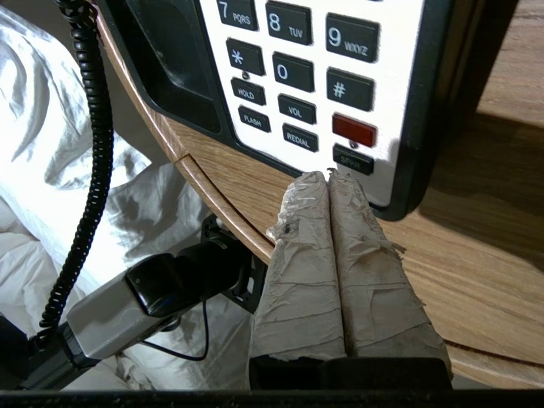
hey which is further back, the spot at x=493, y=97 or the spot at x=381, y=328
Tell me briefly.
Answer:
The more distant is the spot at x=493, y=97.
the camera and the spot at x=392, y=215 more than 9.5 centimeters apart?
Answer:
Yes.
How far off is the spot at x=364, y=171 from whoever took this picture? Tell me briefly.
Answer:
12.2 centimeters from the camera.
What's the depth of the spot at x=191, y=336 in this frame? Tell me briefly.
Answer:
That's 79.7 centimeters.
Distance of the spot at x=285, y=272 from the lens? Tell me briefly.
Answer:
Roughly 8.7 centimeters from the viewpoint.
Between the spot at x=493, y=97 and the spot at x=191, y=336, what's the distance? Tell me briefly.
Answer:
It's about 79.7 centimeters.
